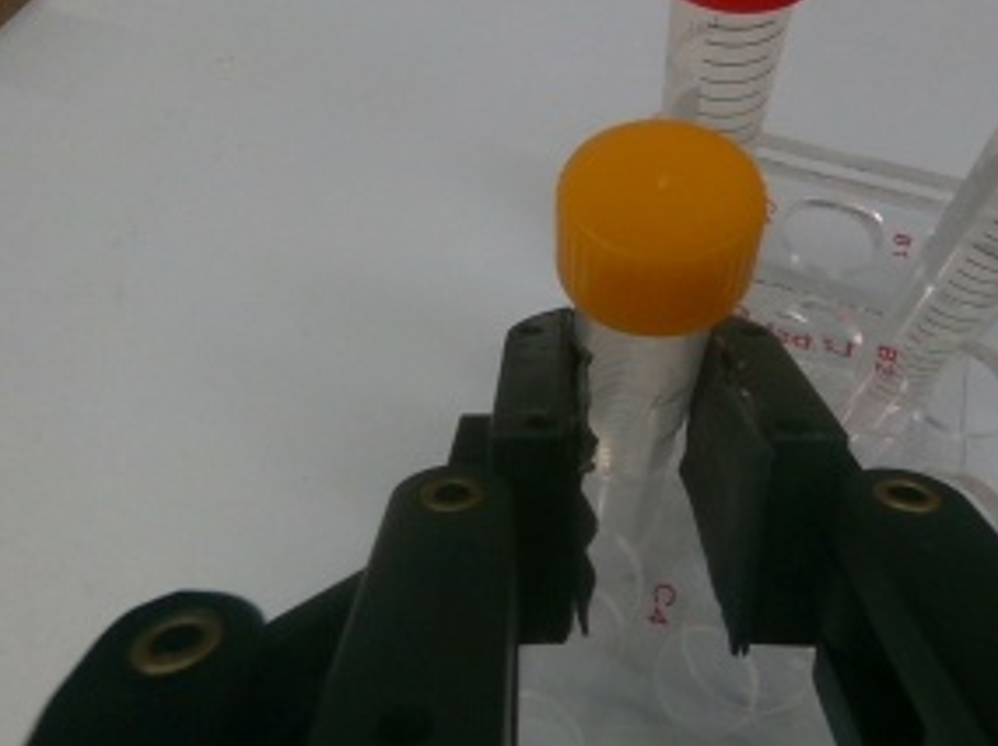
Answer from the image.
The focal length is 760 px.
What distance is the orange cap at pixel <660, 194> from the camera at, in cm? Depth: 6.1 cm.
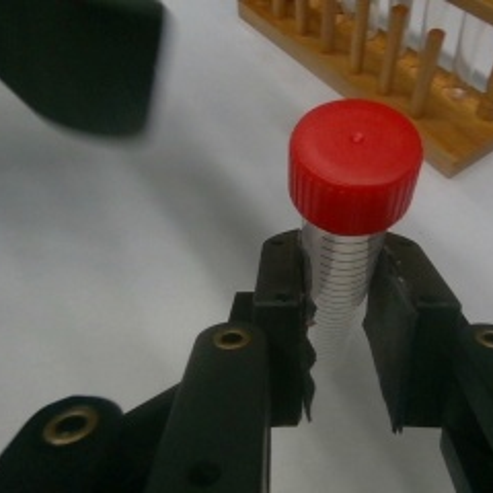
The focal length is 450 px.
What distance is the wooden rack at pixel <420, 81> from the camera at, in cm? Depth: 26.8 cm.
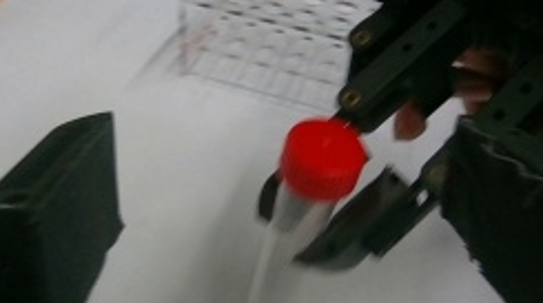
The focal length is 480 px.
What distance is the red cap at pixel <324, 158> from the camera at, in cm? Depth: 12.1 cm.
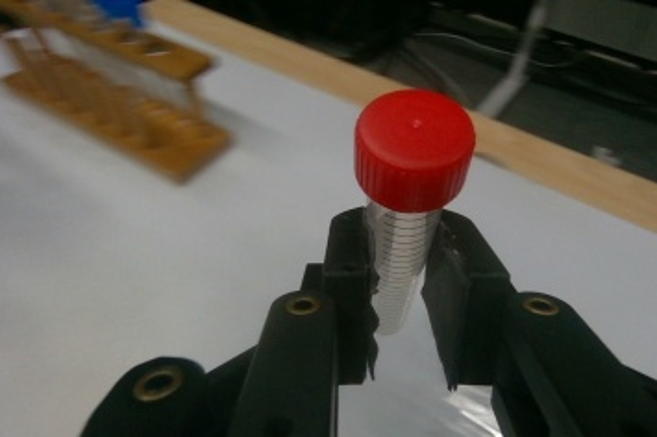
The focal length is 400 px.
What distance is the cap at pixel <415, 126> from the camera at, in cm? Depth: 5.9 cm.
